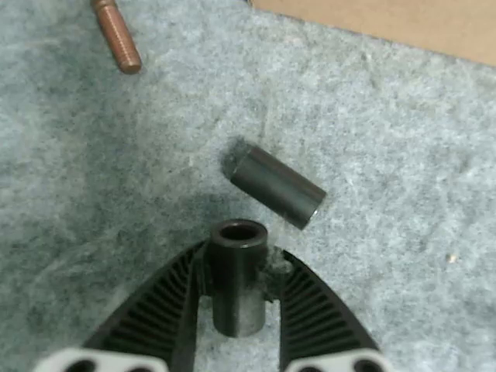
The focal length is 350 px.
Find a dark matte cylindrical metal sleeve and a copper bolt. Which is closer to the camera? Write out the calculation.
Dark matte cylindrical metal sleeve: at (266, 178), depth ≈ 12.6 cm
Copper bolt: at (114, 29), depth ≈ 14.6 cm
Depths: 12.6 < 14.6
Closer to the camera: dark matte cylindrical metal sleeve
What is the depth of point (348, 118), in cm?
14.9
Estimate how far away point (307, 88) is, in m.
0.151
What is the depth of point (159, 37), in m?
0.152
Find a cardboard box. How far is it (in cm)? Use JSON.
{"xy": [455, 27], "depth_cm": 14.4}
